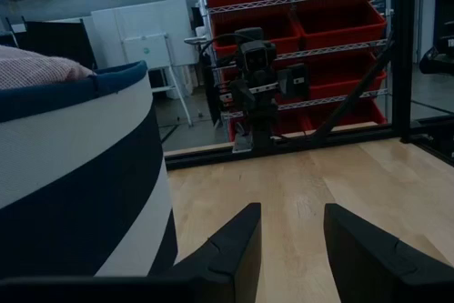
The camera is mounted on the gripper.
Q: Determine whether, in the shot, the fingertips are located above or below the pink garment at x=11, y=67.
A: The fingertips appear below the pink garment at x=11, y=67 in the shot.
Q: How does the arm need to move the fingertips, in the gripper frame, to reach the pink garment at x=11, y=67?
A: You'd move 10.8 centimeters left, 5.3 centimeters up and 2.0 centimeters forward.
